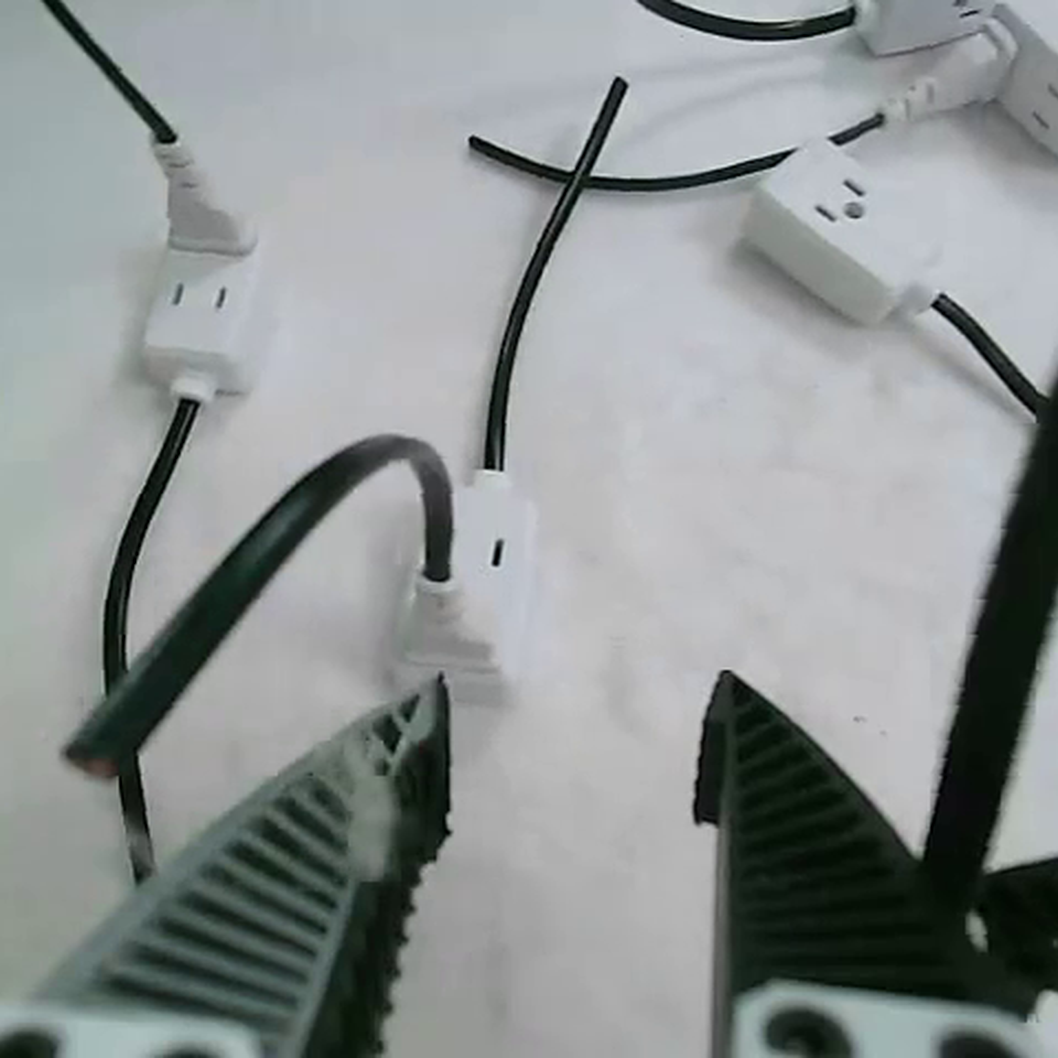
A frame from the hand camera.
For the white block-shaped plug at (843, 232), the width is 35 mm.
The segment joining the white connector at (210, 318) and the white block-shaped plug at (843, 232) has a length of 173 mm.
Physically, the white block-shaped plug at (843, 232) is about 56 mm in length.
